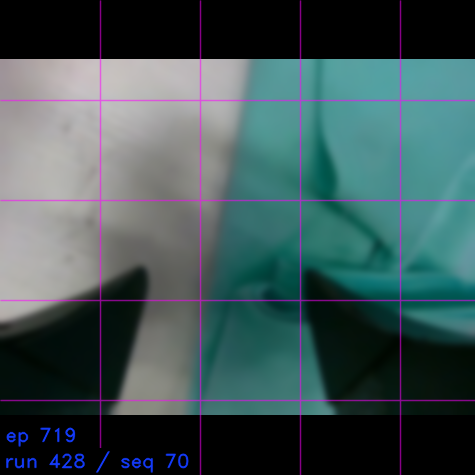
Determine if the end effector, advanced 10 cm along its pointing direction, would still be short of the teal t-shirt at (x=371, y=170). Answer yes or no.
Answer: no
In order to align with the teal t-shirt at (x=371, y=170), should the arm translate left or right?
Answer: right
